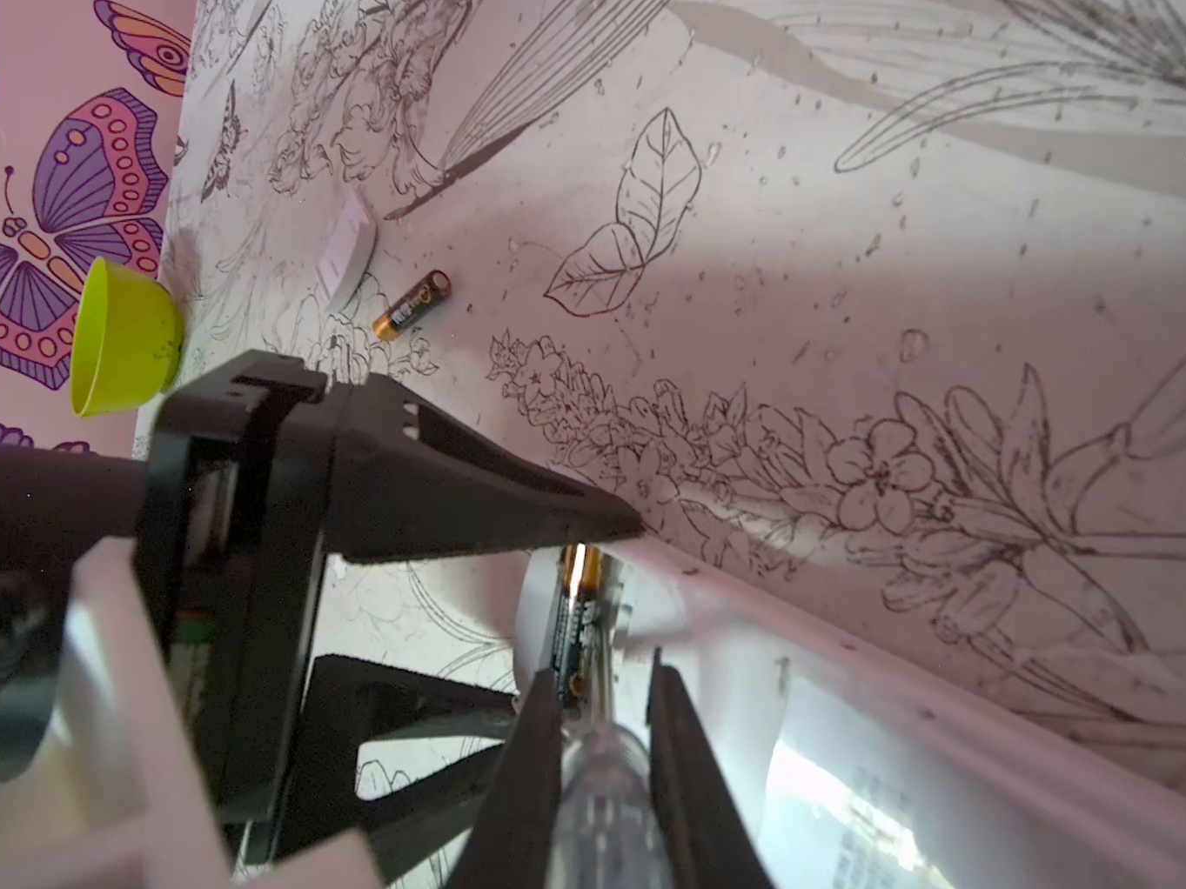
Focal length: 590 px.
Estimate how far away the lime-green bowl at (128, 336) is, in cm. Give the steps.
Real span ≈ 9.6 cm
Edge pixels: (121, 410), (134, 270)
Apparent span = √((134 − 121)² + (410 − 270)²) = 141 px
Distance from the camera = focal length × real span / apparent span = 590 × 9.6 / 141 = 40.2 cm
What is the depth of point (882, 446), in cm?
12.4
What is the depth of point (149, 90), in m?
0.566
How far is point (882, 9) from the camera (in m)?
0.134
